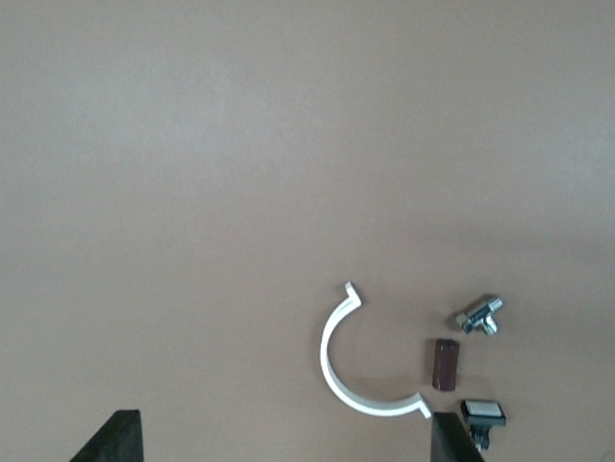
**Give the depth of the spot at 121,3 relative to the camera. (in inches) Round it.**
roughly 24 inches

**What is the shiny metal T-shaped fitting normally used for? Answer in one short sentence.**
It is normally used to join pipes or tubes so that fluid or air can flow between them.

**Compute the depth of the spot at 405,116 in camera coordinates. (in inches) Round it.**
roughly 23 inches

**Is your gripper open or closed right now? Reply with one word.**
Open

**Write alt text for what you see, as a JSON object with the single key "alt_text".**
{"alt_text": "A few small parts, including a white C-shaped piece and a dark reddish-brown cylinder, lying on a plain beige-grey surface below a robot gripper."}

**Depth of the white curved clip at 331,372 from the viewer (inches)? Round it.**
roughly 24 inches

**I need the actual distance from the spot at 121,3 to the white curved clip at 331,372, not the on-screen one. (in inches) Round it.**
roughly 20 inches

